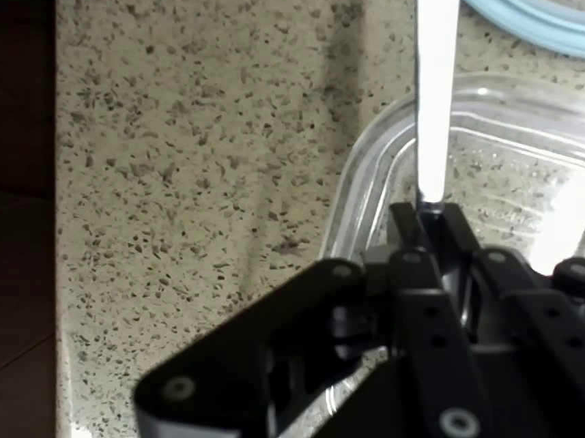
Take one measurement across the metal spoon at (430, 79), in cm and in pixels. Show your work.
Real span ~ 1.1 cm
Edge pixels: (415, 79), (452, 80)
Apparent span = sqrt((452 - 415)**2 + (80 - 79)**2) = 37 px
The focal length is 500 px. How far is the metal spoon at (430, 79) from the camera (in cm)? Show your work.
Distance = focal length * real span / apparent span = 500 * 1.1 / 37 = 14.9 cm
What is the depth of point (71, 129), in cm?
23.7
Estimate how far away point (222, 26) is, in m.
0.219
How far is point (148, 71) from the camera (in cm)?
22.7
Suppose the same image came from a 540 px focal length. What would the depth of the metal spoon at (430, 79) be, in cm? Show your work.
Distance = focal length * real span / apparent span = 540 * 1.1 / 37 = 16.1 cm
